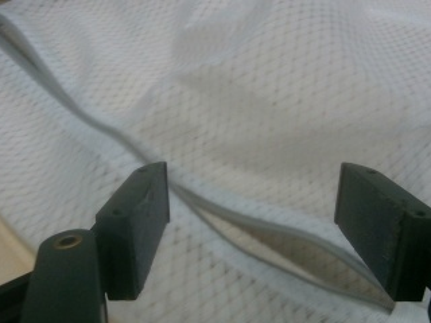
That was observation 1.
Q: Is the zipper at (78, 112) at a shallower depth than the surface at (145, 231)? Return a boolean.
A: false
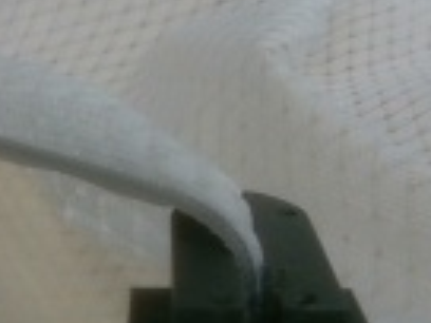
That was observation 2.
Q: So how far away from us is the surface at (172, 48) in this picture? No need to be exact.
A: 8 inches
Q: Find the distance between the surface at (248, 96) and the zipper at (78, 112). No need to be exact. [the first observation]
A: 4 inches
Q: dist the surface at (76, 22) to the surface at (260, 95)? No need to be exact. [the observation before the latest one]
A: 7 inches
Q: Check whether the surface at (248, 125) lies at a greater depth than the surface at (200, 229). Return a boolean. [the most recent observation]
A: true
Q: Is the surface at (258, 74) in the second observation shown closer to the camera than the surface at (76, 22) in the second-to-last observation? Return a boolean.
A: true
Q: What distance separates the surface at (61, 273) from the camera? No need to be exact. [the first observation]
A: 2 inches
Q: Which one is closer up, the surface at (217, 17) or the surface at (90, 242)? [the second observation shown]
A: the surface at (90, 242)
